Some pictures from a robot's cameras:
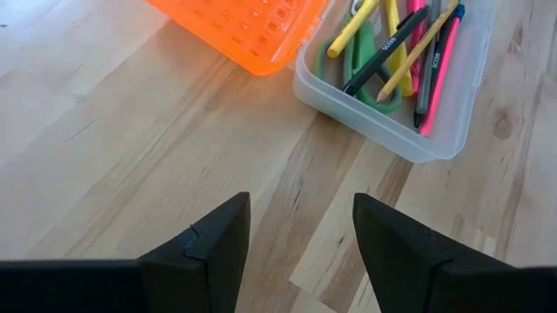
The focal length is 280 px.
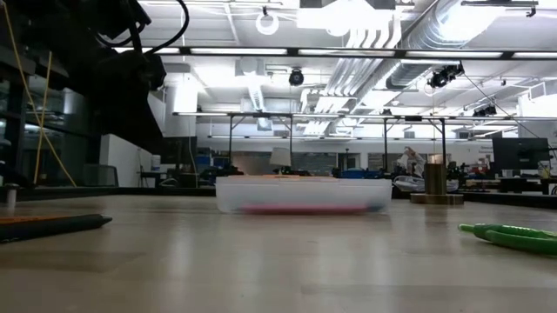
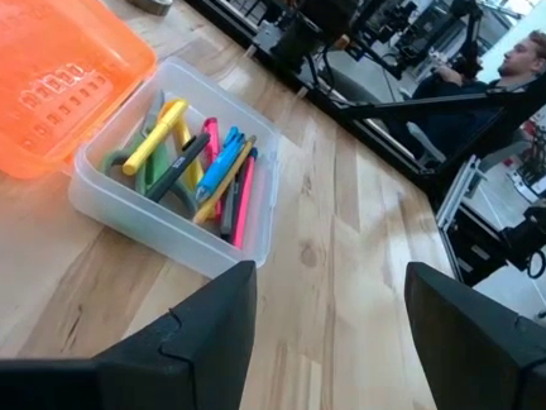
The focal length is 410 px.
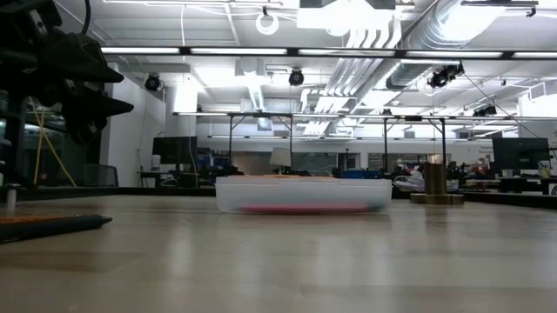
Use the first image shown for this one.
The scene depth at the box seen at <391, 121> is 18.5 cm.
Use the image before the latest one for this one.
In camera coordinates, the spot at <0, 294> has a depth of 19.8 cm.
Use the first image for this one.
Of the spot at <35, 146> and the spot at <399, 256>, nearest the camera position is the spot at <399, 256>.
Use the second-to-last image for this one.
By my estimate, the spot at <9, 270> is 20.8 cm from the camera.
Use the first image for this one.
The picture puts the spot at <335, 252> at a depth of 19.0 cm.
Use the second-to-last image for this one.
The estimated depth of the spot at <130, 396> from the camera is 4.2 cm.
